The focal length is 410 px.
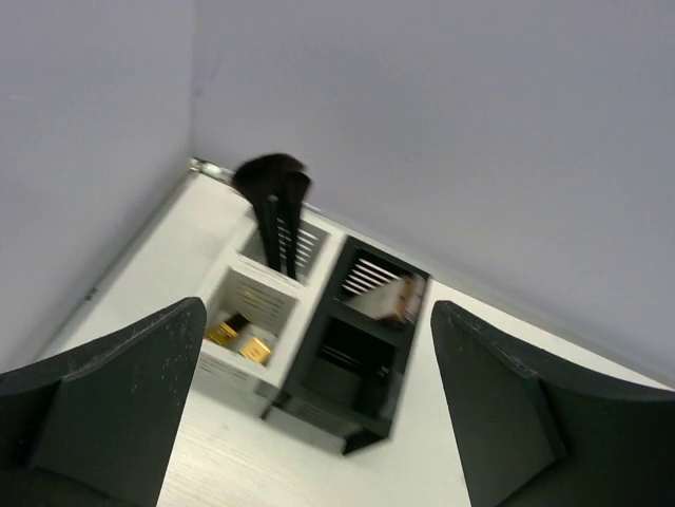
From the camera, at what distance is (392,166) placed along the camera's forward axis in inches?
20.90

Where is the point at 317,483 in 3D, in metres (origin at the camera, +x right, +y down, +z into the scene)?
(-0.017, 0.240, 0.440)

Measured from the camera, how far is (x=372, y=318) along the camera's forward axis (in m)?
0.41

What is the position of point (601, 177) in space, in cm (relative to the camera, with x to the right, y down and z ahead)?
(29.3, -8.9, 44.5)

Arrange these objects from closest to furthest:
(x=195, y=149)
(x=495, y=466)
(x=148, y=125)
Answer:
(x=495, y=466), (x=148, y=125), (x=195, y=149)

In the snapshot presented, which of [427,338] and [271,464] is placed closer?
[271,464]

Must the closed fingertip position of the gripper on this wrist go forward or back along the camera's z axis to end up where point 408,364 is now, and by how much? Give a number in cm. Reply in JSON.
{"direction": "forward", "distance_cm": 25.2}

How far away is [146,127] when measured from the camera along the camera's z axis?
46.6 centimetres

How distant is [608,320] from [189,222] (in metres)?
0.64

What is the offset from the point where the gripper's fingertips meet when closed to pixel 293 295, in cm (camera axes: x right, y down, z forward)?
(-3.3, 1.7, 25.5)

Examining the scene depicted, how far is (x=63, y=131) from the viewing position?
0.34m

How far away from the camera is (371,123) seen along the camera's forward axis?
49.0 cm

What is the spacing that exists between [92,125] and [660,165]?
0.56m

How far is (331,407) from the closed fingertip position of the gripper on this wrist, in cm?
24.1

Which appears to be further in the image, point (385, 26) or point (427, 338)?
point (427, 338)

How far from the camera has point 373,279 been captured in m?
0.48

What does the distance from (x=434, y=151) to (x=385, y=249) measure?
19.9 cm

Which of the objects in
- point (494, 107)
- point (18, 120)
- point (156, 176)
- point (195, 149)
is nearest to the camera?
point (18, 120)

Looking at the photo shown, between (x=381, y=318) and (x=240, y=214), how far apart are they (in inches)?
11.15

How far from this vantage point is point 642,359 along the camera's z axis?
2.163 feet

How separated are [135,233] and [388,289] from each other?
1.128ft

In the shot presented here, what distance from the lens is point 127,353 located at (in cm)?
9.4

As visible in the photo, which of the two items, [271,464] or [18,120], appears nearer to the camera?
[18,120]

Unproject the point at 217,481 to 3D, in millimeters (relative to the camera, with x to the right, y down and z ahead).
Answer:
(-118, 225, 416)

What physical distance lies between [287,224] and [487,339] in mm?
357

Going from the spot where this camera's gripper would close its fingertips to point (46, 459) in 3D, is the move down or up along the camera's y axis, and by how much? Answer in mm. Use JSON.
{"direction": "down", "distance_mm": 17}

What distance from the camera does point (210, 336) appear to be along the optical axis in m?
0.42
